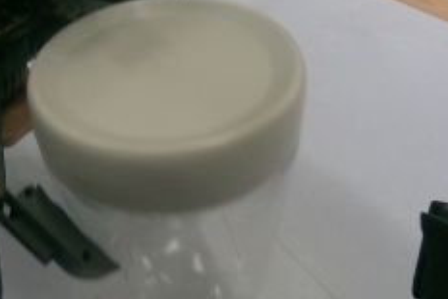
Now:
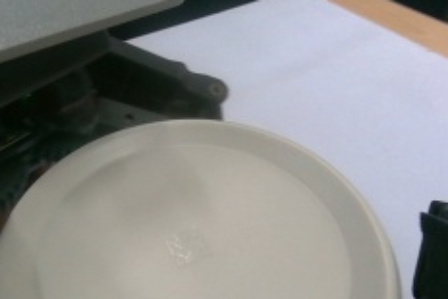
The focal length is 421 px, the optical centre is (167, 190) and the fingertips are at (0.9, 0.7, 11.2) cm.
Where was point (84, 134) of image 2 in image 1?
[70, 19]
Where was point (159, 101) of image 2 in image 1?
out of view
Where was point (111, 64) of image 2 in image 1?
out of view
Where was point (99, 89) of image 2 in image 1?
out of view
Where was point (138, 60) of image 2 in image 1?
out of view
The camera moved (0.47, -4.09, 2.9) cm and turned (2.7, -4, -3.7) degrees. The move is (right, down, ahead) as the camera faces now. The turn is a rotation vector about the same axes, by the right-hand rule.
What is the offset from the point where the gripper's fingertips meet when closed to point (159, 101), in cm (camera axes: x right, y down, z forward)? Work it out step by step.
Same point in image 1: out of view, so can't triangulate
Depth by eye: about 13.8 cm
Right of the camera = (x - centre x) * depth / focal length = (159 - 167) * 13.8 / 421 = -0.3 cm
Down from the camera = (y - centre y) * depth / focal length = (101 - 190) * 13.8 / 421 = -2.9 cm
Offset = (right, down, depth) - fingertips = (-0.3, -2.9, 13.8) - (0.9, 0.7, 11.2) = (-1.2, -3.6, 2.6) cm
Between the fingers? no
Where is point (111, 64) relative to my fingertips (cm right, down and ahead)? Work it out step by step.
Same point in image 1: out of view, so can't triangulate
Depth by eye: about 12.6 cm
Right of the camera = (x - centre x) * depth / focal length = (111 - 167) * 12.6 / 421 = -1.7 cm
Down from the camera = (y - centre y) * depth / focal length = (64 - 190) * 12.6 / 421 = -3.8 cm
Offset = (right, down, depth) - fingertips = (-1.7, -3.8, 12.6) - (0.9, 0.7, 11.2) = (-2.6, -4.5, 1.4) cm
Between the fingers? no
